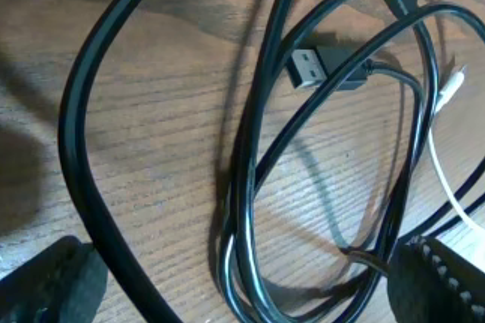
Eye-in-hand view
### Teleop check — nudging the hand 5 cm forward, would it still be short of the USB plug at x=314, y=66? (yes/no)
Yes

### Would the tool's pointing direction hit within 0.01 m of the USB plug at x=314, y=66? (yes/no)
No

